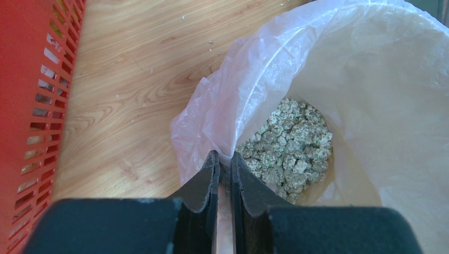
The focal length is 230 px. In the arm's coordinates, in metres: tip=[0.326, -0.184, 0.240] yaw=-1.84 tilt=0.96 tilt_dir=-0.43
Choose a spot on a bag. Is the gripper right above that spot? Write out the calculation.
Bag: pixel (350, 55)
Going straight down, the gripper lands at: (195, 146)
Error right in the image: about 0.135 m
Error up in the image: about 0.095 m
Image right, in the arm's axes = (cos(yaw), sin(yaw)) = (cos(-1.84), sin(-1.84)) = (-0.266, -0.964)
Image up, in the arm's axes = (-sin(yaw), cos(yaw)) = (0.964, -0.266)
Move = error right * image right + error up * image up = 0.135 * (-0.266, -0.964) + 0.095 * (0.964, -0.266) = (0.056, -0.155) m
Goal = tip + move = (0.326, -0.184) + (0.056, -0.155) = (0.382, -0.339) m
Length of the move = sqrt(0.056^2 + (-0.155)^2) = 0.165 m
Lined up (within 0.02 m)? 0.165 >= 0.02, so no
